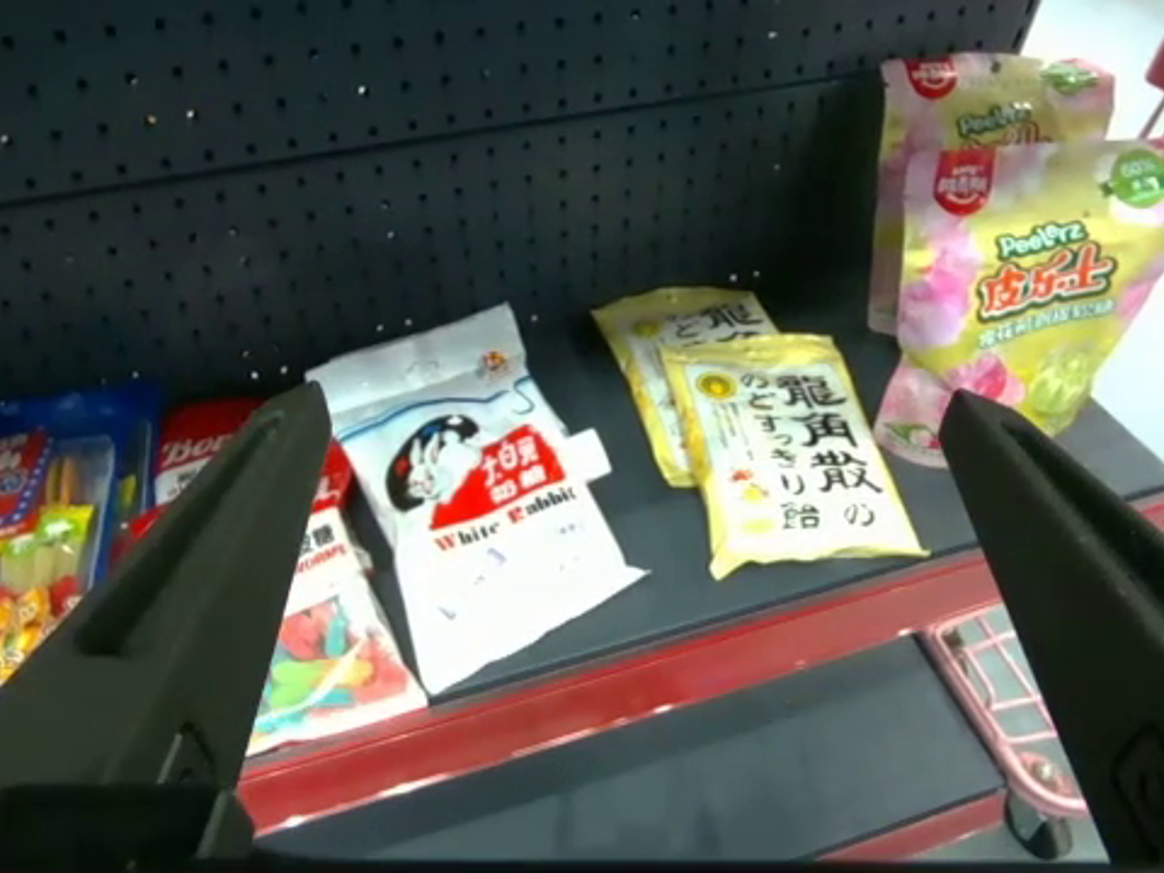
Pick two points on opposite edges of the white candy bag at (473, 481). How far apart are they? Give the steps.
Real size ≈ 12.3 cm
Edge pixels: (381, 528), (565, 436)
Size in pixels = √((565 − 381)² + (528 − 436)²) = 206 px
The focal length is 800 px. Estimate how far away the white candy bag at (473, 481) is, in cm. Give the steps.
Distance from the camera = focal length × real size / size in pixels = 800 × 12.3 / 206 = 47.8 cm
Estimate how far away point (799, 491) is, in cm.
48.5
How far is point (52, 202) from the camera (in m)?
0.458
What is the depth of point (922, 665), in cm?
86.5
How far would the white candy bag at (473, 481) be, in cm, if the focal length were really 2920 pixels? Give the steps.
Distance from the camera = focal length × real size / size in pixels = 2920 × 12.3 / 206 = 174.3 cm
